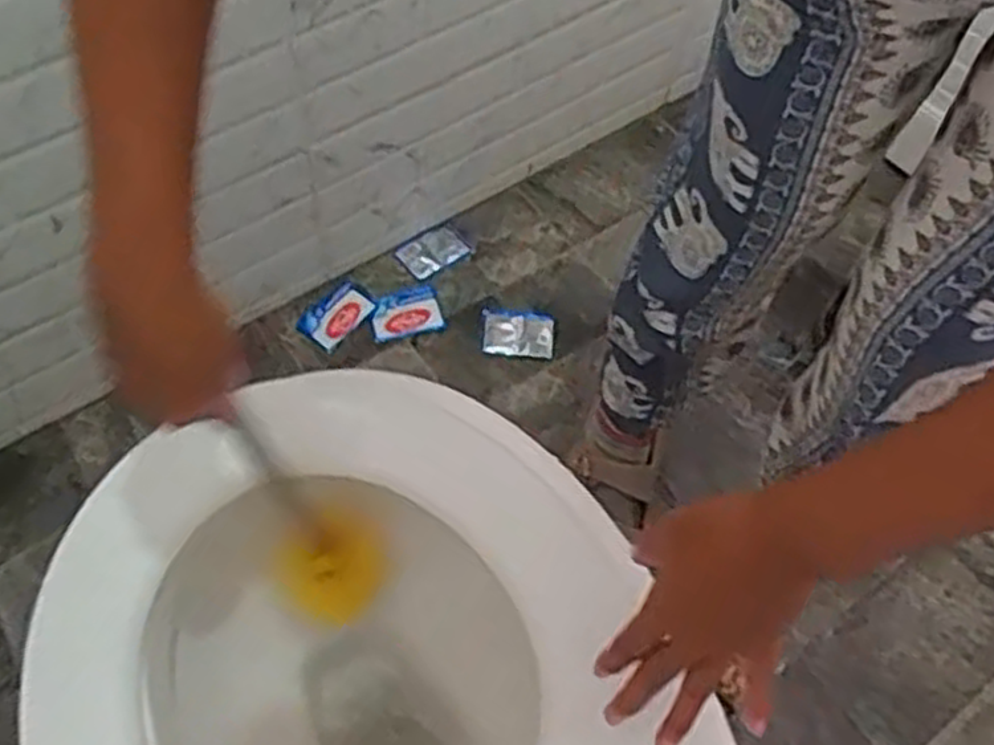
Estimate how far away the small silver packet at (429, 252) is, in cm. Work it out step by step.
Opposite edges: (403, 267), (465, 233)
True size ~ 9.5 cm
Size in the image = sqrt((465 - 403)**2 + (267 - 233)**2) = 71 px
Focal length ~ 910 px
Depth = focal length * true size / size in the image = 910 * 9.5 / 71 = 121.8 cm
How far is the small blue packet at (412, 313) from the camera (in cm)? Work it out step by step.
Opposite edges: (370, 322), (440, 307)
True size ~ 9.2 cm
Size in the image = sqrt((440 - 370)**2 + (322 - 307)**2) = 72 px
Depth = focal length * true size / size in the image = 910 * 9.2 / 72 = 116.3 cm
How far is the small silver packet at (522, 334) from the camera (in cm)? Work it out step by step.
Opposite edges: (481, 332), (554, 336)
True size ~ 9.3 cm
Size in the image = sqrt((554 - 481)**2 + (336 - 332)**2) = 73 px
Depth = focal length * true size / size in the image = 910 * 9.3 / 73 = 115.9 cm
